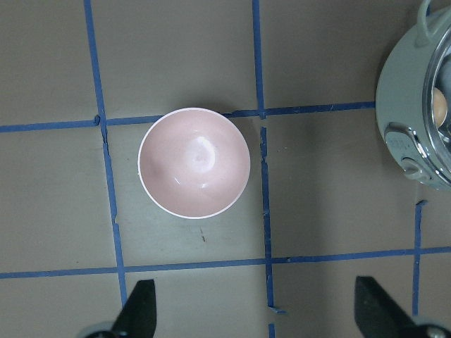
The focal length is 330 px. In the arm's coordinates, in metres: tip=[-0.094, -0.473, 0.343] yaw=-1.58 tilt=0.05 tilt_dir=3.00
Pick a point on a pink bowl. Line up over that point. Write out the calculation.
Pink bowl: pixel (194, 158)
Spot straight below the gripper: (237, 176)
Offset right in the picture: about -0.064 m
Offset up in the picture: about 0.021 m
Picture right, in the arm's axes = (cos(yaw), sin(yaw)) = (cos(-1.58), sin(-1.58)) = (-0.009, -1.000)
Picture up, in the arm's axes = (-sin(yaw), cos(yaw)) = (1.000, -0.009)
Move = offset right * picture right + offset up * picture up = -0.064 * (-0.009, -1.000) + 0.021 * (1.000, -0.009) = (0.022, 0.064) m
Target = tip + move = (-0.094, -0.473) + (0.022, 0.064) = (-0.072, -0.409) m
Distance to move = sqrt(0.022^2 + 0.064^2) = 0.068 m
Lined up before the move (within 0.02 m)? 0.068 >= 0.02, so no
